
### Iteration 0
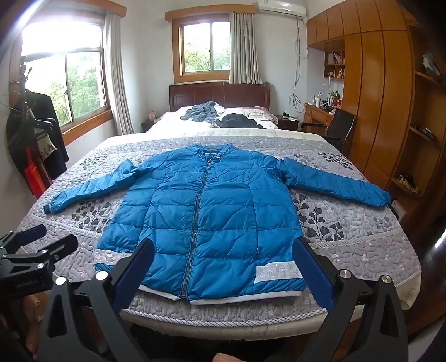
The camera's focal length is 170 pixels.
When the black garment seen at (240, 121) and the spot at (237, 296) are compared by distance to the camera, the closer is the spot at (237, 296).
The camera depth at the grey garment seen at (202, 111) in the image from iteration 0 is ninety-four inches.

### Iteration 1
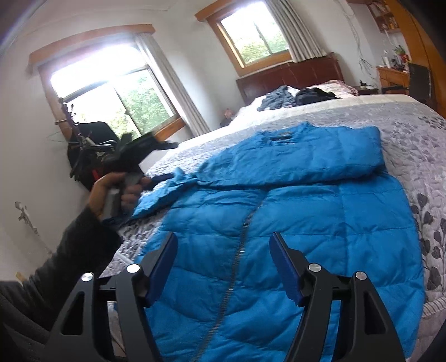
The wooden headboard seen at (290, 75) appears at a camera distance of eighty-two inches.
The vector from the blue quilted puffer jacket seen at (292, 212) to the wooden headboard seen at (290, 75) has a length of one hundred nine inches.

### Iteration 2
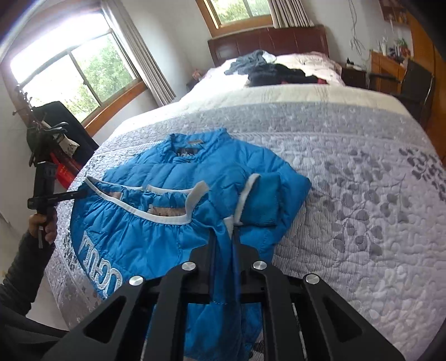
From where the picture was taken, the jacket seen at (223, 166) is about ten inches away.
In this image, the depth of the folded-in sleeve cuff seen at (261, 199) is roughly eight inches.
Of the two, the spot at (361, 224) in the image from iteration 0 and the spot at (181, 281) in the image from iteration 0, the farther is the spot at (361, 224) in the image from iteration 0.
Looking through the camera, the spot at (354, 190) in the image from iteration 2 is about eight inches away.
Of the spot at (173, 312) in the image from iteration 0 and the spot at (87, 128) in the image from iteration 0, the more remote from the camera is the spot at (87, 128) in the image from iteration 0.
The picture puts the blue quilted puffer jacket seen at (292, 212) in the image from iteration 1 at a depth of eight inches.
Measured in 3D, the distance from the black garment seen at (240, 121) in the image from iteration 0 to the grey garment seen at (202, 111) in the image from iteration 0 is sixty-two inches.
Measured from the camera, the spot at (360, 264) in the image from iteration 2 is five inches away.
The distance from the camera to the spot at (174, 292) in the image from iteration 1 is seven inches.
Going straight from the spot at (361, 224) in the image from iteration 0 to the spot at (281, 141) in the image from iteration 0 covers twenty-one inches.
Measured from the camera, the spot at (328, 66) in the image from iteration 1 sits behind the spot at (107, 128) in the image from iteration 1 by twenty-one inches.
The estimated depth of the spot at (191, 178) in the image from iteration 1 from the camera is sixteen inches.
